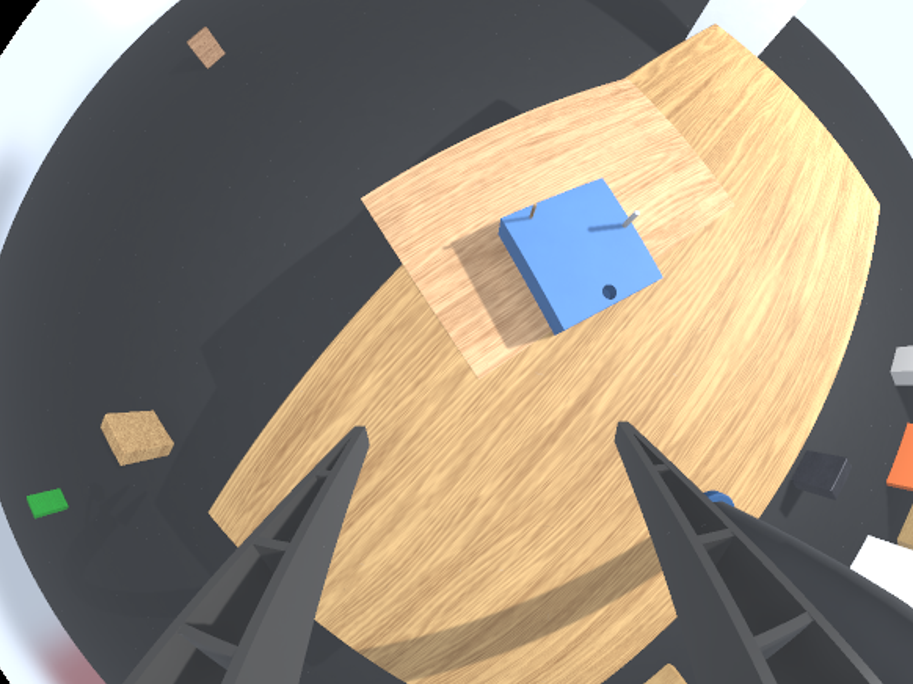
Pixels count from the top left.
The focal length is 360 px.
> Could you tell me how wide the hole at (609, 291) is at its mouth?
0.7 inches
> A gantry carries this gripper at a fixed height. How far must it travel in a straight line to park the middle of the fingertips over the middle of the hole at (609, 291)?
7.5 inches
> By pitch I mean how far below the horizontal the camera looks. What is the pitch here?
83°
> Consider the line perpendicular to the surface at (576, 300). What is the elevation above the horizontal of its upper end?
90°
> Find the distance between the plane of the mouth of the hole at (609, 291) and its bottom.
0.8 inches
